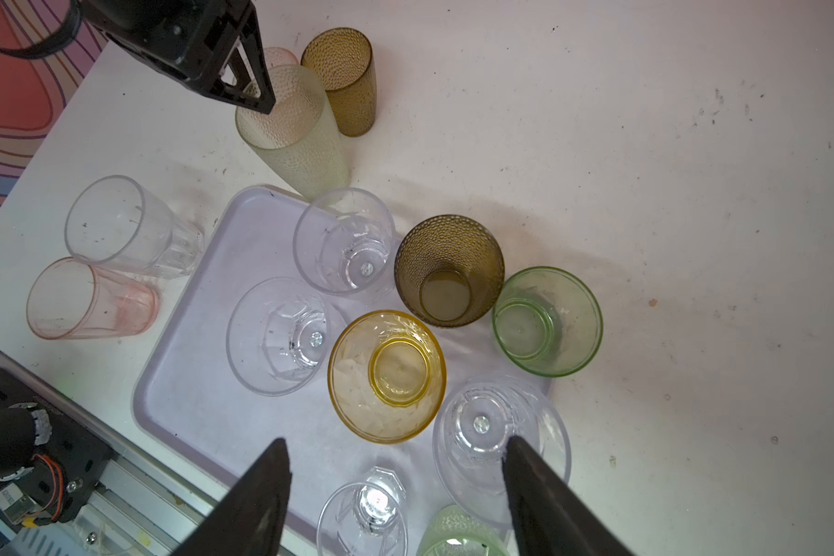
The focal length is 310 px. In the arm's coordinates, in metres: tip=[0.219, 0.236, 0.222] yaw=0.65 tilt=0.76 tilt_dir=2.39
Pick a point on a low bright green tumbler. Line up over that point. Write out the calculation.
Low bright green tumbler: at (547, 313)
Going straight down, the gripper lands at: (422, 401)
Gap right in the picture ~ 0.116 m
Gap up in the picture ~ 0.070 m
Picture right, in the arm's axes = (cos(yaw), sin(yaw)) = (cos(0.65), sin(0.65)) = (0.796, 0.605)
Picture up, in the arm's axes = (-sin(yaw), cos(yaw)) = (-0.605, 0.796)
Move = gap right * picture right + gap up * picture up = 0.116 * (0.796, 0.605) + 0.070 * (-0.605, 0.796) = (0.050, 0.126) m
Target = tip + move = (0.219, 0.236) + (0.050, 0.126) = (0.269, 0.362) m
Distance to move = sqrt(0.050**2 + 0.126**2) = 0.136 m
Already lined up (within 0.02 m)? 0.136 >= 0.02, so no
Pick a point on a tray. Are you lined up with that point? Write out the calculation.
Tray: at (195, 408)
Going straight down, the gripper lands at: (422, 401)
Gap right in the picture ~ -0.236 m
Gap up in the picture ~ -0.009 m
Picture right, in the arm's axes = (cos(yaw), sin(yaw)) = (cos(0.65), sin(0.65)) = (0.796, 0.605)
Picture up, in the arm's axes = (-sin(yaw), cos(yaw)) = (-0.605, 0.796)
Move = gap right * picture right + gap up * picture up = -0.236 * (0.796, 0.605) + (-0.009) * (-0.605, 0.796) = (-0.182, -0.150) m
Target = tip + move = (0.219, 0.236) + (-0.182, -0.150) = (0.037, 0.086) m
Distance to move = sqrt((-0.182)**2 + (-0.150)**2) = 0.236 m
Lined up (within 0.02 m)? 0.236 >= 0.02, so no
